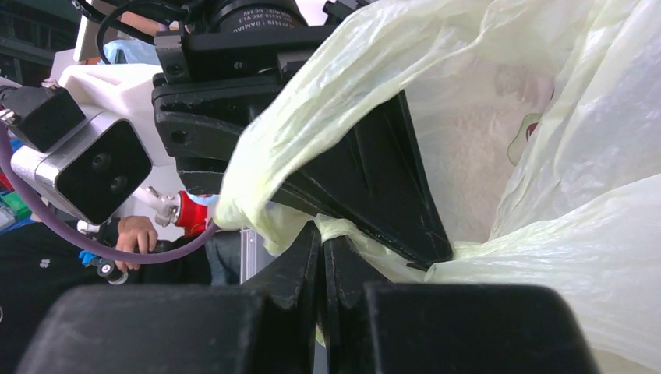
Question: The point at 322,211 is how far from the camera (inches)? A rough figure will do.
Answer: 5

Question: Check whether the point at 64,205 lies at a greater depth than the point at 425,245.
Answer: yep

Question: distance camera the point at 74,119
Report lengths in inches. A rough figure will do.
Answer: 6

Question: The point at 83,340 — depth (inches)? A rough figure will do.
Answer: 1

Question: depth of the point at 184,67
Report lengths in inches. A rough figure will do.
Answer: 5

